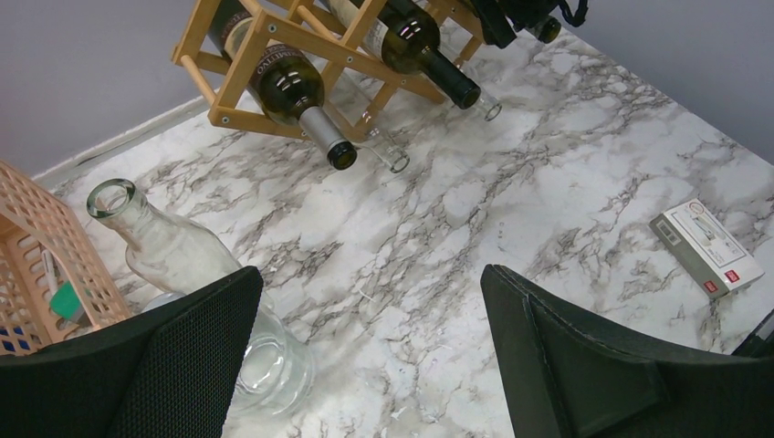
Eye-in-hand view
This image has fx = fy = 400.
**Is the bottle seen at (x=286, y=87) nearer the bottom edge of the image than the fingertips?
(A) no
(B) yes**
(A) no

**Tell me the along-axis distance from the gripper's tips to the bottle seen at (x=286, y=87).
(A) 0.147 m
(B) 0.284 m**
(B) 0.284 m

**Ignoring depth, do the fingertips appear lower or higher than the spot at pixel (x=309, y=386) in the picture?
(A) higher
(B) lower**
(A) higher

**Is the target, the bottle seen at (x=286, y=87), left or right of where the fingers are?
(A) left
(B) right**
(A) left

